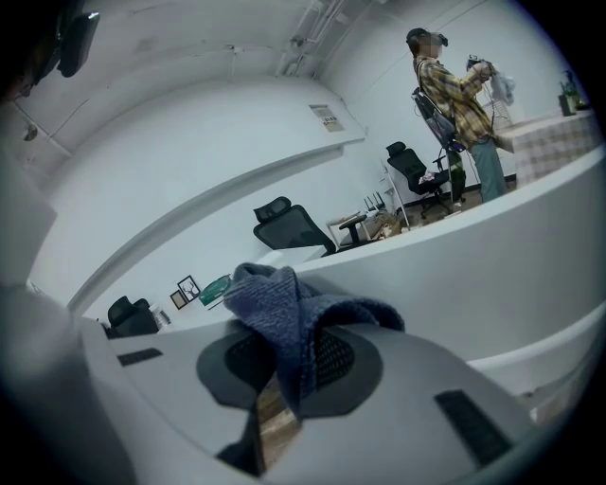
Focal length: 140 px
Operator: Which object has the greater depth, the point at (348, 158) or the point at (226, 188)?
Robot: The point at (348, 158).
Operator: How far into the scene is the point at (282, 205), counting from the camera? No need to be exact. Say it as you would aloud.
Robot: One hundred twenty-three centimetres.
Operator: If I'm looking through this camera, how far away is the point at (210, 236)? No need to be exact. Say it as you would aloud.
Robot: One hundred eighteen centimetres.
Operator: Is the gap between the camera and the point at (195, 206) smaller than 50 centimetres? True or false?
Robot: False.
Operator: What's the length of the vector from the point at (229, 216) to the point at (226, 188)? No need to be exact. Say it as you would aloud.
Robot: Twenty-eight centimetres.
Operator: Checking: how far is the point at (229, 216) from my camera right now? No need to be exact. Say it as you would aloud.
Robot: One hundred twenty-five centimetres.
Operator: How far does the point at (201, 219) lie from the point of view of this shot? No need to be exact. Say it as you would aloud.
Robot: One hundred fifteen centimetres.
